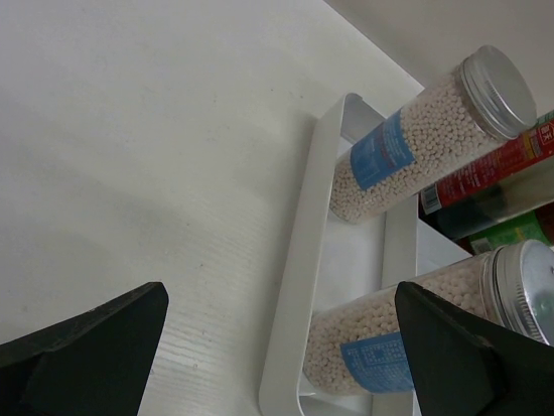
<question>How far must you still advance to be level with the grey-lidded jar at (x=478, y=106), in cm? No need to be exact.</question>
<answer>Something like 12 cm.</answer>
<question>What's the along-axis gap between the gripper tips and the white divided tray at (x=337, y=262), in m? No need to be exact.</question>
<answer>About 0.11 m, forward only.</answer>
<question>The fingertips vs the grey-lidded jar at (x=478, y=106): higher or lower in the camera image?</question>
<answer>The fingertips are lower in the camera image.</answer>
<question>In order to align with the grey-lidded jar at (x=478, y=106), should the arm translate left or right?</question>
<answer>Easy: right.</answer>
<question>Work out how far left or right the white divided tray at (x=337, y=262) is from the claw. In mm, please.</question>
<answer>42 mm right.</answer>
